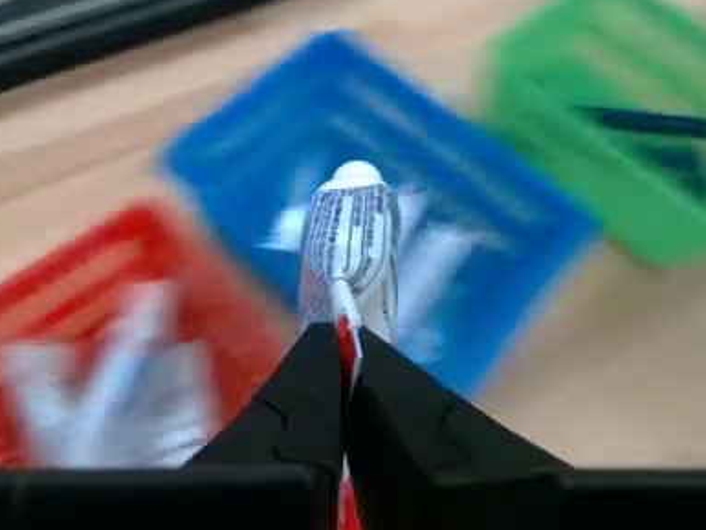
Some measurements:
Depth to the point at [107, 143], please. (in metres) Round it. Close to 0.30 metres.
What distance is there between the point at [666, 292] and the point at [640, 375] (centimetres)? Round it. The distance is about 5 centimetres.
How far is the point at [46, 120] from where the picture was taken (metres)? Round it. Somewhere near 0.29 metres.
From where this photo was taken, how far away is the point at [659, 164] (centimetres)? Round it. About 35 centimetres from the camera.
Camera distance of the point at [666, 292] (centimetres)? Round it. About 32 centimetres from the camera.
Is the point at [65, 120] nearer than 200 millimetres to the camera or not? no
